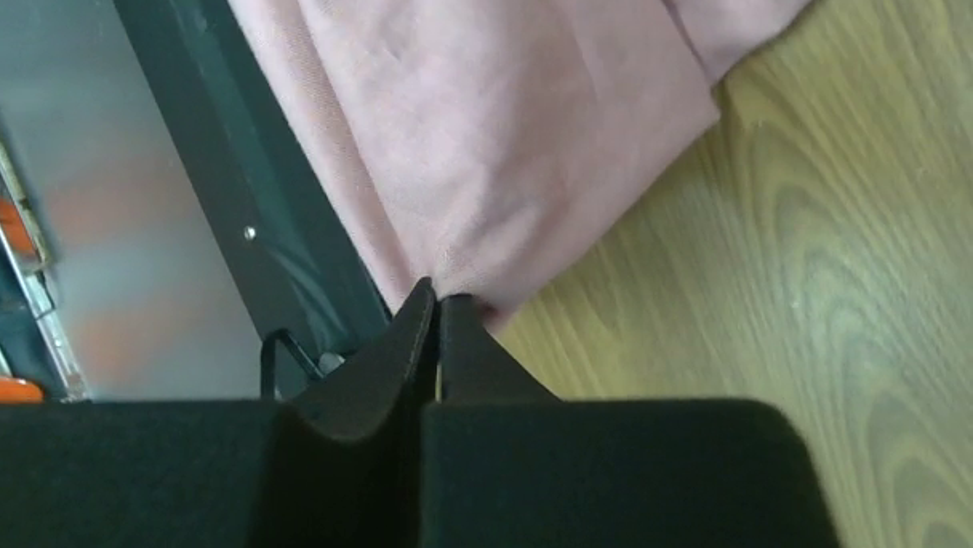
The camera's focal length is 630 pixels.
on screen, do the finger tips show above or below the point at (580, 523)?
above
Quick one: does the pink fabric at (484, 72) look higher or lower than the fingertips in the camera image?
higher
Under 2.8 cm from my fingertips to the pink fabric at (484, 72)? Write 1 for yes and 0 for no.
0
